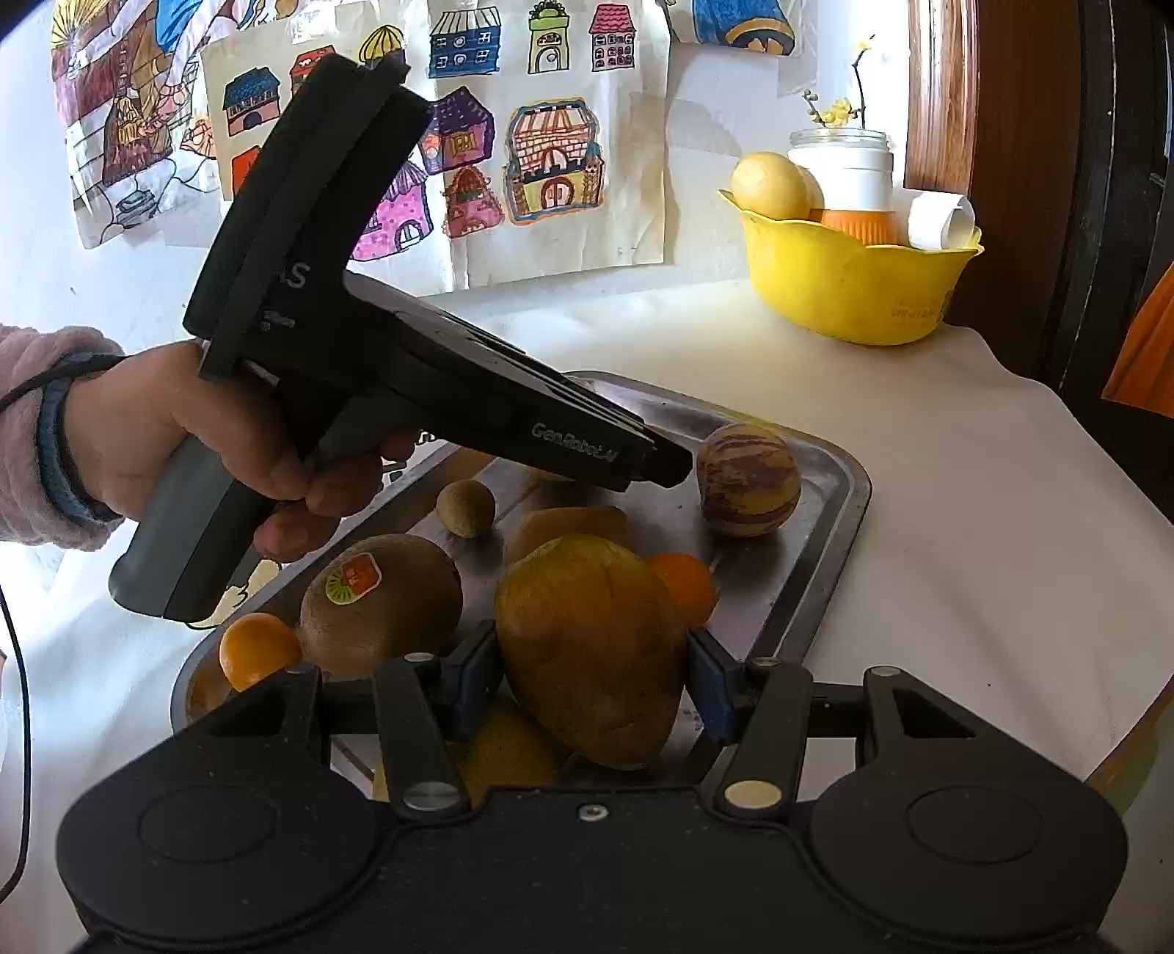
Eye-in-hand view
If someone at the camera is told to take the rightmost of the two, which do they pick, the striped melon at (745, 476) or the small brown fruit at (467, 507)?
1) the striped melon
2) the small brown fruit
1
Moving from the striped melon at (745, 476) to the small brown fruit at (467, 507), does the horizontal pixel coordinate increase?
1) yes
2) no
2
If the arm swaps the places of the large brown-yellow mango at (595, 646) and the stickered kiwi at (382, 602), which way does the stickered kiwi at (382, 602) travel in the image, left or right?
1) right
2) left
1
Using the usual image convention with the origin at the top-left corner, which has a greater row index: the large brown-yellow mango at (595, 646) or the striped melon at (745, 476)?
1) the striped melon
2) the large brown-yellow mango
2
